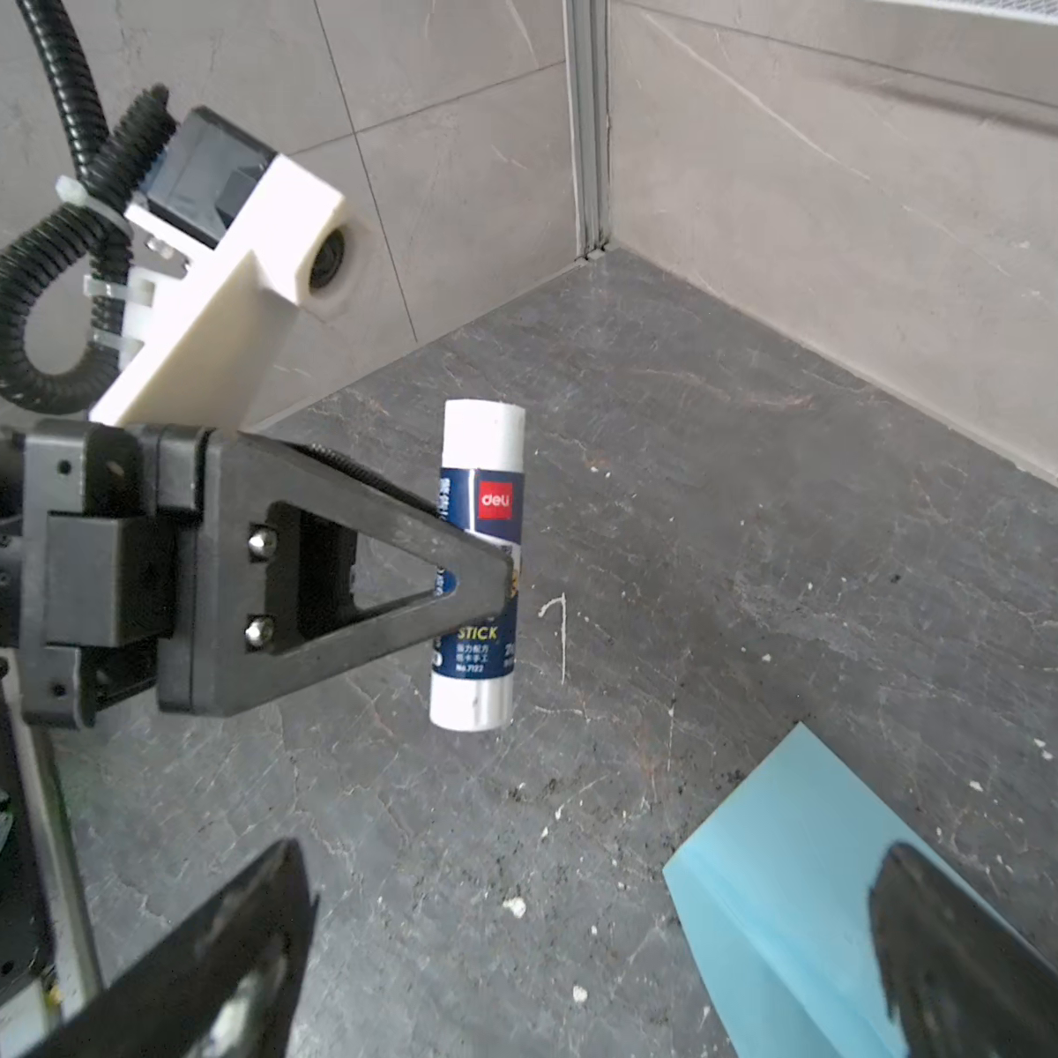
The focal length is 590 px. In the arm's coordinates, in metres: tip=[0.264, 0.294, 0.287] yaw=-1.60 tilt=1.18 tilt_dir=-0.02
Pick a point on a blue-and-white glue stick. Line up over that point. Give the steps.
Blue-and-white glue stick: pixel (482, 475)
Going straight down, the gripper lands at: (605, 1008)
Offset right in the image ≈ -0.031 m
Offset up in the image ≈ 0.097 m
Image right, in the arm's axes = (cos(yaw), sin(yaw)) = (cos(-1.60), sin(-1.60)) = (-0.029, -1.000)
Image up, in the arm's axes = (-sin(yaw), cos(yaw)) = (1.000, -0.029)
Move = offset right × image right + offset up × image up = -0.031 × (-0.029, -1.000) + 0.097 × (1.000, -0.029) = (0.098, 0.028) m
Target = tip + move = (0.264, 0.294) + (0.098, 0.028) = (0.362, 0.322) m
Length of the move = √(0.098² + 0.028²) = 0.102 m
Lined up before moving (within 0.02 m)? 0.102 ≥ 0.02, so no
